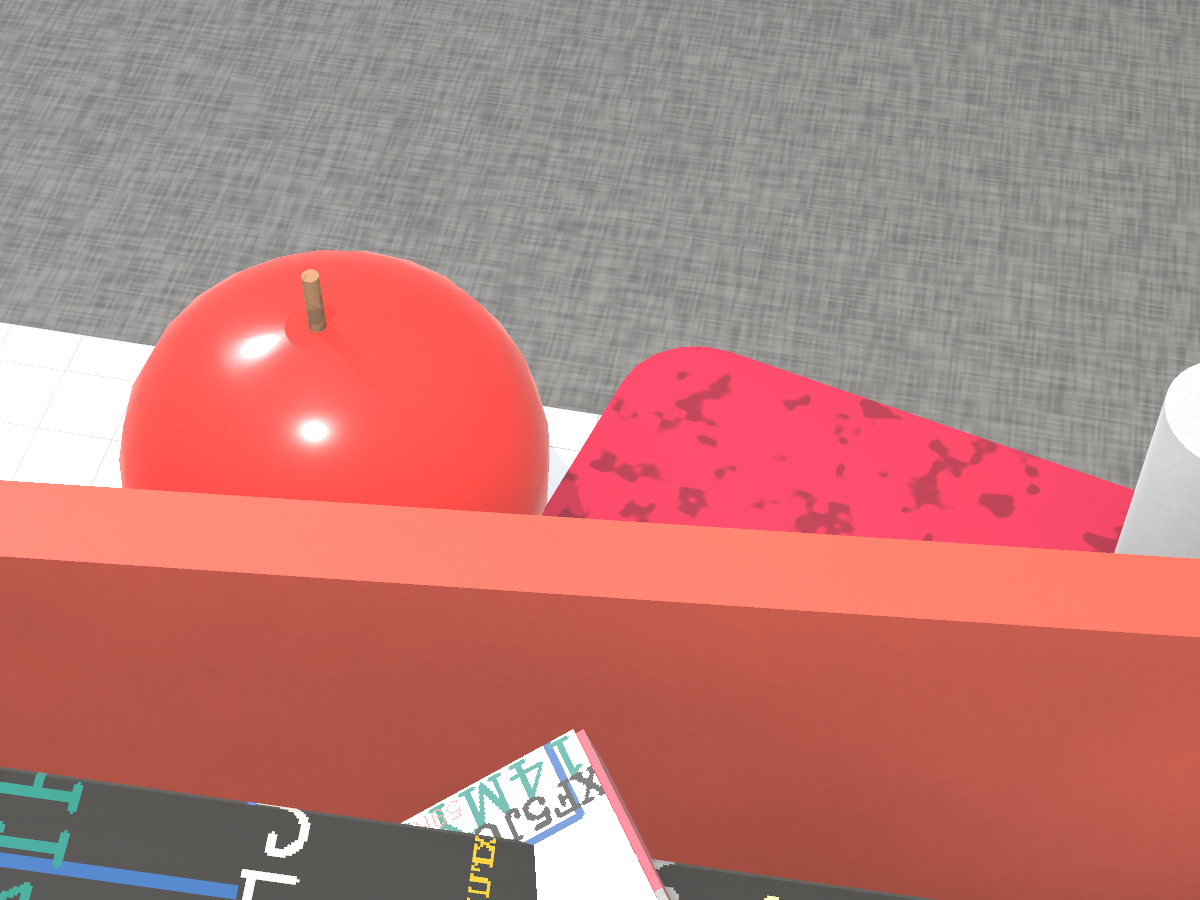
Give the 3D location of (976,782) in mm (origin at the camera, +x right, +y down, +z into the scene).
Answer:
(49, 44, 269)

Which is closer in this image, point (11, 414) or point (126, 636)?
point (126, 636)

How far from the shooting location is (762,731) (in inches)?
10.38

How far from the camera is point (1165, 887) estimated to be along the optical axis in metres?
0.286

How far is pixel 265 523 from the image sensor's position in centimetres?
25.0

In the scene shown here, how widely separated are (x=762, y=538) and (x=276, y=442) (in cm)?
7.4

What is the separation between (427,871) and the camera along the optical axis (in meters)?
0.222

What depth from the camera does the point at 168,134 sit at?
170.9 centimetres

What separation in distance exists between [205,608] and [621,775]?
0.061 metres

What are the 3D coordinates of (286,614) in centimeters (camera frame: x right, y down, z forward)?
(-3.9, 2.0, 25.2)

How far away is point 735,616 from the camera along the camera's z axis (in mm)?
244

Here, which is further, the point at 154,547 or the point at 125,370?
the point at 125,370

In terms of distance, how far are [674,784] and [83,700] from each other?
0.261 feet

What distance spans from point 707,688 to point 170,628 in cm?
6.8

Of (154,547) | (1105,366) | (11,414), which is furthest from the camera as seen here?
(1105,366)

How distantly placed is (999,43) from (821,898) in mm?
1644

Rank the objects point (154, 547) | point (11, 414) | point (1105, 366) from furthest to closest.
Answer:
1. point (1105, 366)
2. point (11, 414)
3. point (154, 547)

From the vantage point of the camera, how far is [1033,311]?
1582mm

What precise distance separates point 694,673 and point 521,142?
147.8 centimetres

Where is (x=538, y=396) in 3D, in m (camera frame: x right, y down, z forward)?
(-0.009, -0.008, 0.314)

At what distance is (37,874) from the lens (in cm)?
21.5

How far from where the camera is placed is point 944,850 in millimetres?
283
